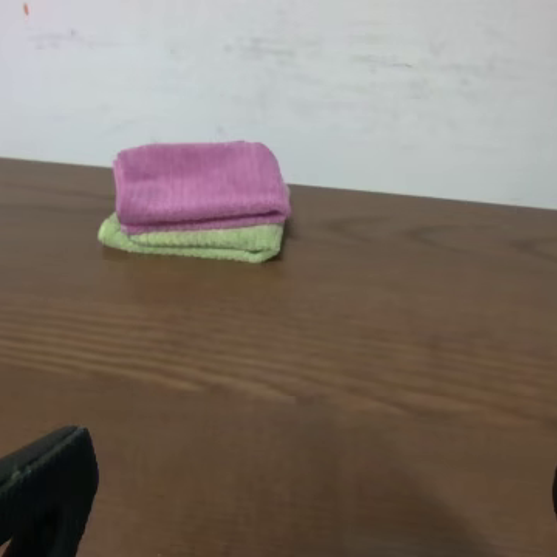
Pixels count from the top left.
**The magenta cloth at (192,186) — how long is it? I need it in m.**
0.152

